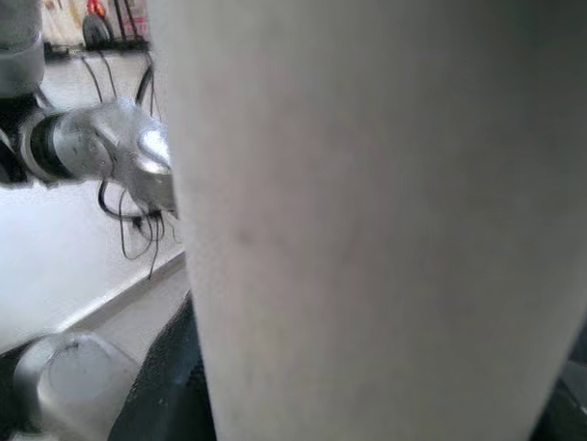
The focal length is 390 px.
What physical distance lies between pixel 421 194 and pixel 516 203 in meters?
0.011

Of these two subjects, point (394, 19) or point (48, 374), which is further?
point (48, 374)

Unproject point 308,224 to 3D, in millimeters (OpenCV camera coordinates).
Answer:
(2, 1, 48)

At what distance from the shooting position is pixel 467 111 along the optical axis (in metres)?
0.041

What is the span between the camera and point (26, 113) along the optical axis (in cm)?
33.9

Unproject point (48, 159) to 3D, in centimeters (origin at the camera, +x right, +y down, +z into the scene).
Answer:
(-21.0, -5.2, 33.2)

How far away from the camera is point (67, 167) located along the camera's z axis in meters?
0.331

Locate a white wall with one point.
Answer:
(40,248)

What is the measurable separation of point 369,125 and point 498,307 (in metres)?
0.028

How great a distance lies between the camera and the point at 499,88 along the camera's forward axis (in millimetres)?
40

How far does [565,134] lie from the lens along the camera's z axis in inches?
1.63

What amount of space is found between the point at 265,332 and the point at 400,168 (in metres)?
0.029

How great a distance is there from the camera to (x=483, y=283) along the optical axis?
48 millimetres

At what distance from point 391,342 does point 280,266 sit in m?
0.018

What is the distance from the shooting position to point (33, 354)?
0.371 metres

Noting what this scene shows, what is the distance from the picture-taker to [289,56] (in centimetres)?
4.2

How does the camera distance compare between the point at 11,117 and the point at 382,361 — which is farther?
the point at 11,117

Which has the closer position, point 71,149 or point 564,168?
point 564,168
